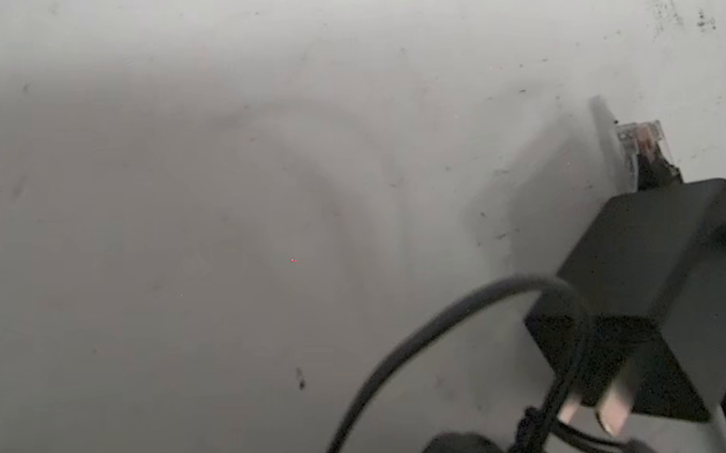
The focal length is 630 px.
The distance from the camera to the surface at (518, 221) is 16.9 centimeters.
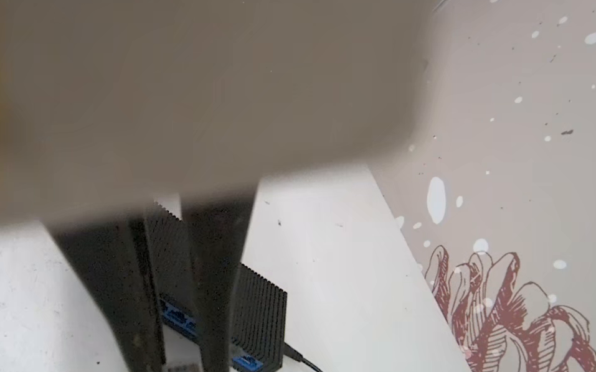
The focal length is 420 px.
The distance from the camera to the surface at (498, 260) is 60.2 centimeters.
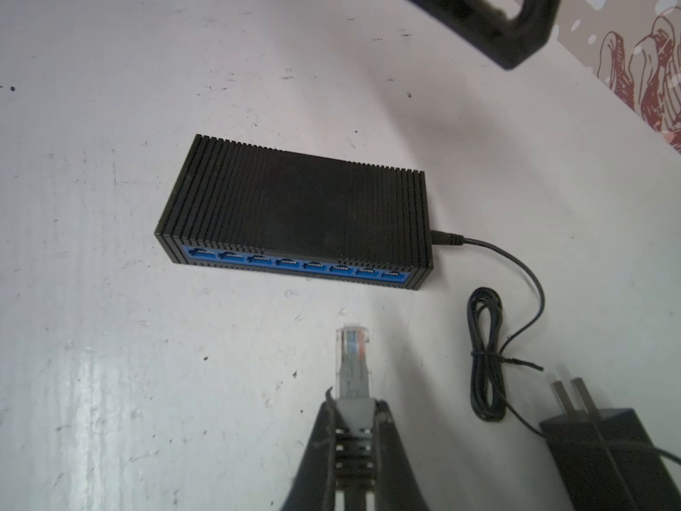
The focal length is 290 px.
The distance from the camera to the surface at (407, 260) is 15.0 centimeters.
